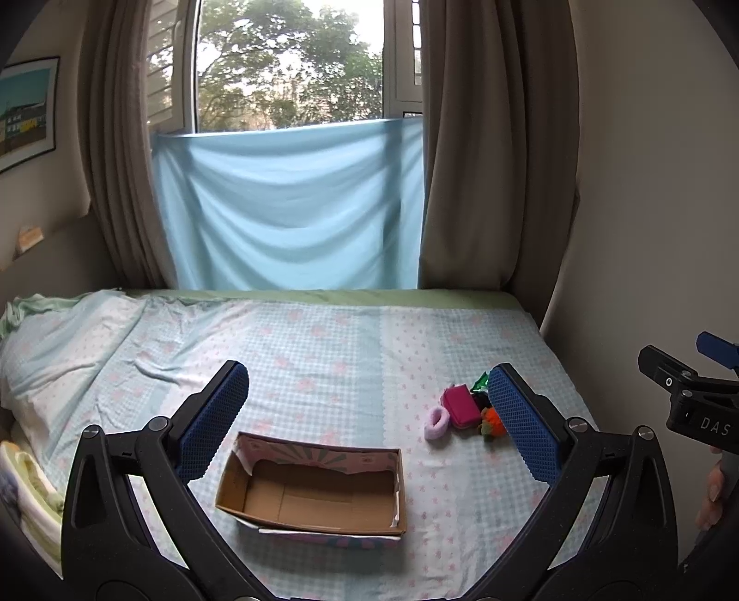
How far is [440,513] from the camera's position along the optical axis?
0.40 meters

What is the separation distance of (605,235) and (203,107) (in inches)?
64.41

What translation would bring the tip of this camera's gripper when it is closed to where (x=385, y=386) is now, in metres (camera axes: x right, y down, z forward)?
(0.038, 0.229, 0.560)

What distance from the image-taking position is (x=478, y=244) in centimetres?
95.7

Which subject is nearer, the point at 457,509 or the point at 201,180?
the point at 457,509

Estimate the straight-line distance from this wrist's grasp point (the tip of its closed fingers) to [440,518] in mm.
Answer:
502

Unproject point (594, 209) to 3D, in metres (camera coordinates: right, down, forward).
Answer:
(0.742, -0.241, 0.705)

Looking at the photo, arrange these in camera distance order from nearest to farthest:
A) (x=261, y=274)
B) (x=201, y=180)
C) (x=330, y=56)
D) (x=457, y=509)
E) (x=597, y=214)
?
(x=457, y=509) < (x=597, y=214) < (x=330, y=56) < (x=201, y=180) < (x=261, y=274)

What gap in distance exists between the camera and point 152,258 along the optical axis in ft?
3.40

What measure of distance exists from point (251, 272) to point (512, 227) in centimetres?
115.2

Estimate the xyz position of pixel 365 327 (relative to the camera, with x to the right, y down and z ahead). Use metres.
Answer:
(-0.015, 0.139, 0.881)

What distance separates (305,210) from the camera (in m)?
1.15

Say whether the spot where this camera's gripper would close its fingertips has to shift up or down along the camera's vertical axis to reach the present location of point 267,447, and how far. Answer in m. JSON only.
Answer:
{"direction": "down", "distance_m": 0.289}

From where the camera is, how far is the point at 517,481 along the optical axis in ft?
1.41

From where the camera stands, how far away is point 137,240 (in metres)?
0.97

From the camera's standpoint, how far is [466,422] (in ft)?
1.80

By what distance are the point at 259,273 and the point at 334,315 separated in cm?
57.2

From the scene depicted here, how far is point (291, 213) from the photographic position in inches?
45.29

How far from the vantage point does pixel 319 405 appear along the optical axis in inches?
25.13

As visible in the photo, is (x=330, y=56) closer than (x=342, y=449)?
No

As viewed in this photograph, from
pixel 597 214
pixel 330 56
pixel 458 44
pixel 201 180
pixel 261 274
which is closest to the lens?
pixel 458 44

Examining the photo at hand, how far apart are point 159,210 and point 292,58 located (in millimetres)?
855

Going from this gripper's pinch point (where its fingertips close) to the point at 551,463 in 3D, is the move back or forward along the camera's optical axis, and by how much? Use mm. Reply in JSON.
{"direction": "back", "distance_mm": 71}

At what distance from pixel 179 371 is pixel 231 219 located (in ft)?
2.38

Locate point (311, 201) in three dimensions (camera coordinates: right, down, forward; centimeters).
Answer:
(-24.5, -33.3, 112.7)

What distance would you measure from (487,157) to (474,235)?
278 millimetres
